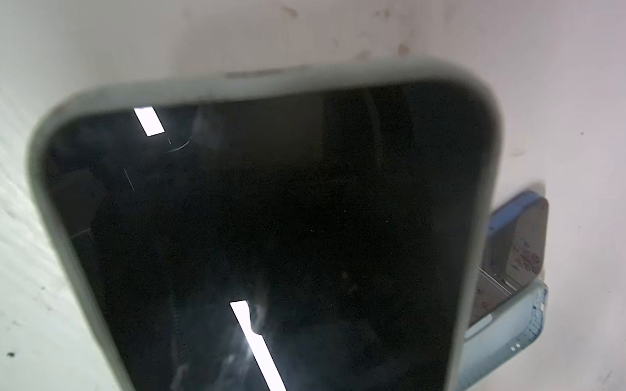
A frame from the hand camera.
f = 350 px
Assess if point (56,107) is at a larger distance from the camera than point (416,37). no
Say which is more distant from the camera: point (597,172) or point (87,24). point (597,172)
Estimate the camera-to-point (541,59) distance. around 140 millimetres
